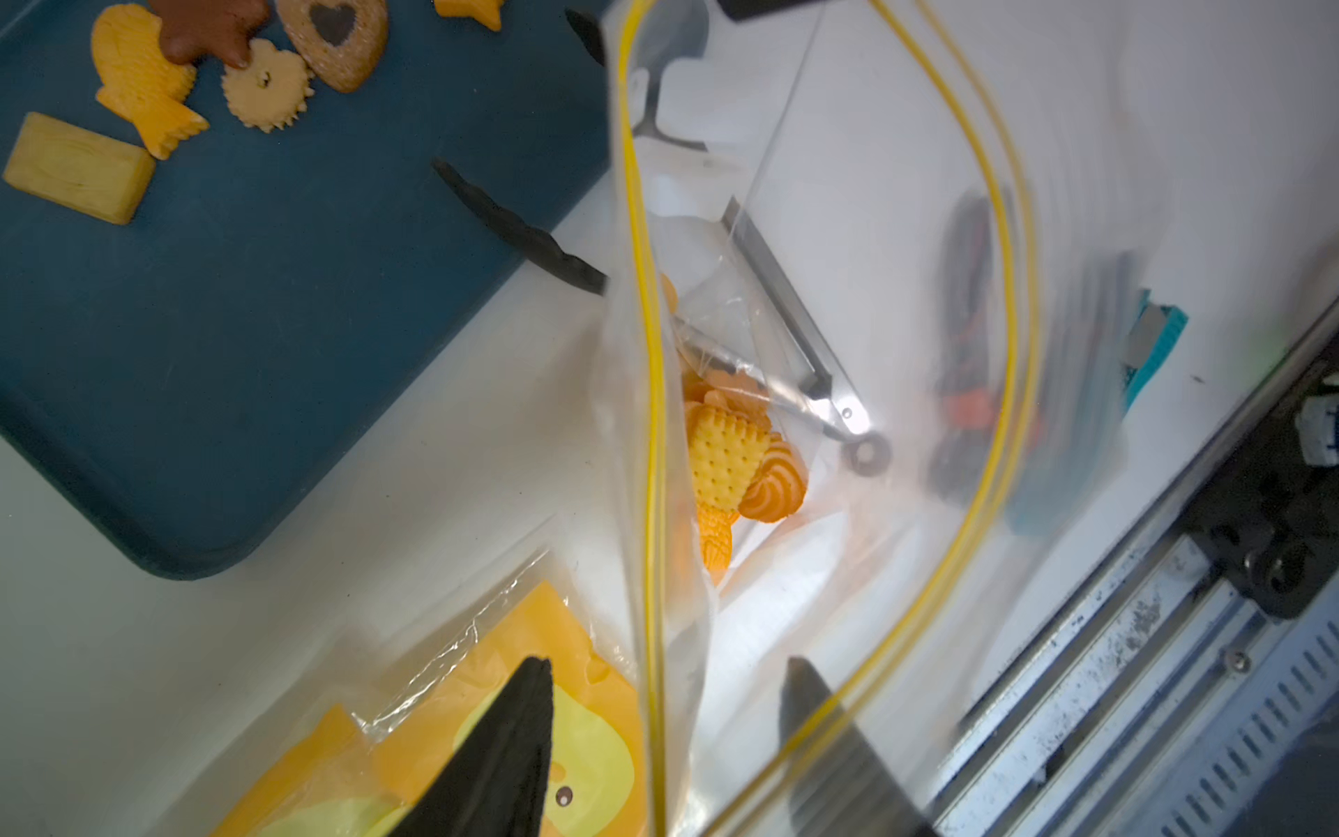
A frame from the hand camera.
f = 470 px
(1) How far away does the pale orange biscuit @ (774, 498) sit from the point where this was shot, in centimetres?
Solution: 21 centimeters
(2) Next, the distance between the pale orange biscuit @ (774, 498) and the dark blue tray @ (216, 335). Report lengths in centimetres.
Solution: 27 centimeters
